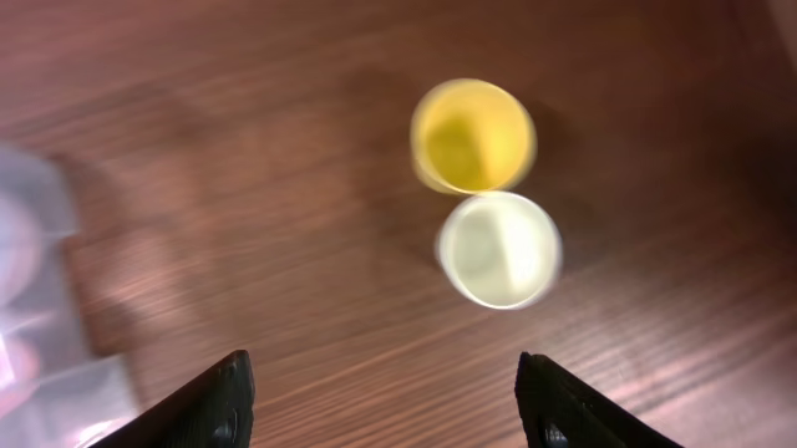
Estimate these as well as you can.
The TCP must translate sideways to align with the pale yellow cup, by 6.2 cm to the right.
The gripper's remaining advance to be level with the pale yellow cup is 26.9 cm.
